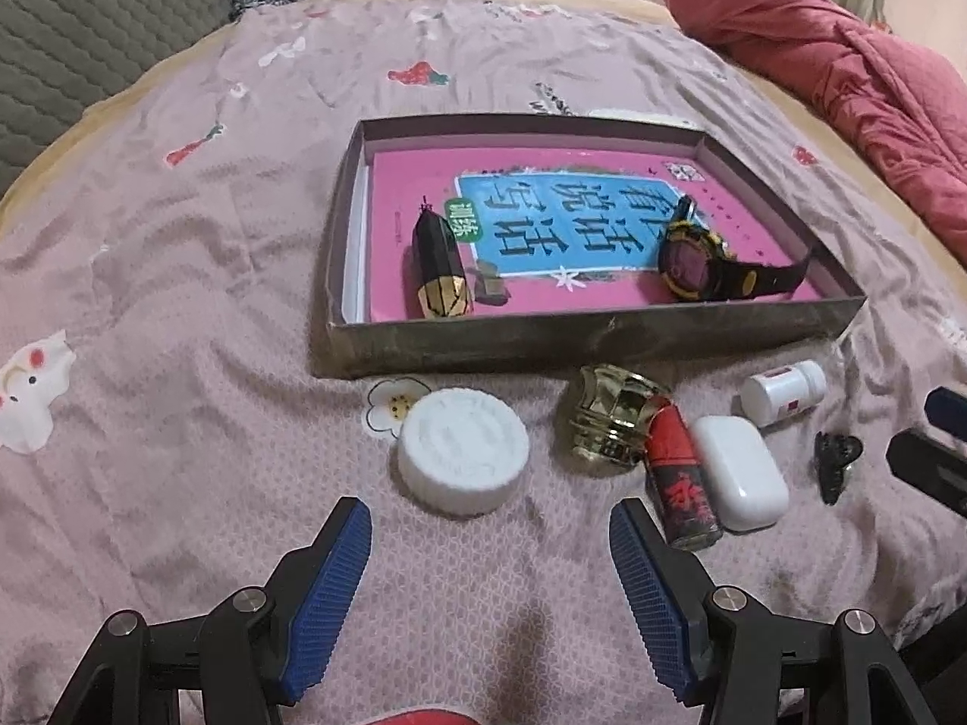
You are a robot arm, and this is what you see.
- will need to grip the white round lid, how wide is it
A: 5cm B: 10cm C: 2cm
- A
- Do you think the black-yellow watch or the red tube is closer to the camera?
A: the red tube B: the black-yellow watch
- A
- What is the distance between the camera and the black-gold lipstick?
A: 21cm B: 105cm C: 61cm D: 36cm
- A
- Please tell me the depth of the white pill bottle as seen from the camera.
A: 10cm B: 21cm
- B
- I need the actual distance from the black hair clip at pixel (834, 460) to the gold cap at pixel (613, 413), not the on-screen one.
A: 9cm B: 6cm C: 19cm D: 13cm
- D
